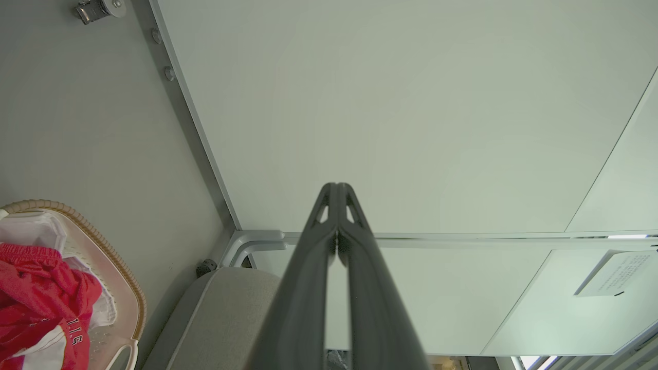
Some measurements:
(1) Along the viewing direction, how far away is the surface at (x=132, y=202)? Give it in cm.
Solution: 59.5
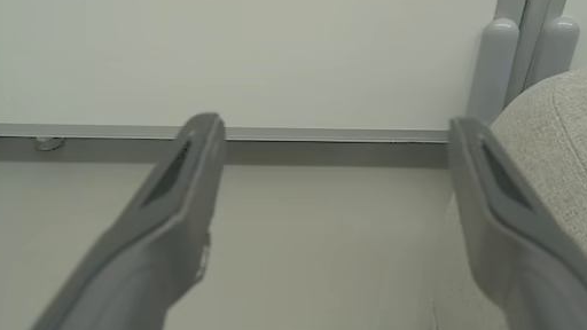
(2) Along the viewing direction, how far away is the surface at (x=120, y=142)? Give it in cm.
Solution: 84.1
